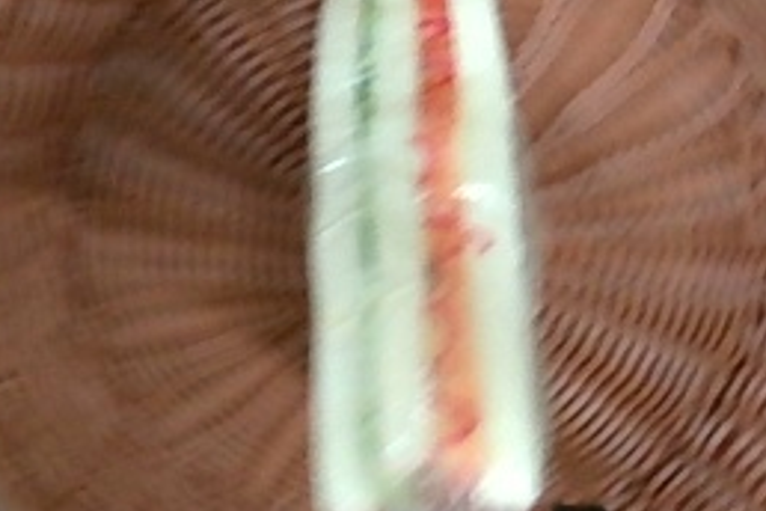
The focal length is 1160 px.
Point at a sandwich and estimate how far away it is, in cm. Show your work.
Position in the image: (420, 274)
Edge pixels: (310, 269), (530, 266)
Apparent span = sqrt((530 - 310)**2 + (269 - 266)**2) = 220 px
True span ~ 5.2 cm
Depth = focal length * true span / apparent span = 1160 * 5.2 / 220 = 27.4 cm
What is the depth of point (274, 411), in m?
0.378
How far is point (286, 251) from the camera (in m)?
0.362
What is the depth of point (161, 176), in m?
0.361
